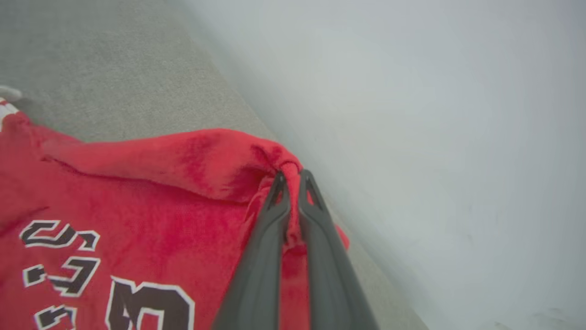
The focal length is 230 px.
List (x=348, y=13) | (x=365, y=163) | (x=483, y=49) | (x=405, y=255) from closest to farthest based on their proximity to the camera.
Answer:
1. (x=483, y=49)
2. (x=348, y=13)
3. (x=365, y=163)
4. (x=405, y=255)

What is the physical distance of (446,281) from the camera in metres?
0.42

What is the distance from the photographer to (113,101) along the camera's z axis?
228mm

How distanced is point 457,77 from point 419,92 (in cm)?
4.3

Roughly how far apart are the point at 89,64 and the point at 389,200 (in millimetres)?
467

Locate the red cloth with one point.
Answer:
(219, 165)

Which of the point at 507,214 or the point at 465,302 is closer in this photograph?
the point at 507,214

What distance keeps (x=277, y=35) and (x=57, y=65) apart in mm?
294

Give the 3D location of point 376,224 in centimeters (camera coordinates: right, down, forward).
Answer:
(17.1, 12.5, 45.5)

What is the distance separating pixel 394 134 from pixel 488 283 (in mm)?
306

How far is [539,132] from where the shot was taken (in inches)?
9.26

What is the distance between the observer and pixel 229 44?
454 mm

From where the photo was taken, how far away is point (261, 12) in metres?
0.37

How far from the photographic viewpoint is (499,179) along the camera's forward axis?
283mm

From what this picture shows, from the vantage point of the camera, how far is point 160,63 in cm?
27.8

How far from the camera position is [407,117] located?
0.32m

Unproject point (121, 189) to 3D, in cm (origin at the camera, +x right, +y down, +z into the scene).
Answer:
(-15.3, 2.4, 19.5)

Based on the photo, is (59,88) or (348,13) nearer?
(59,88)
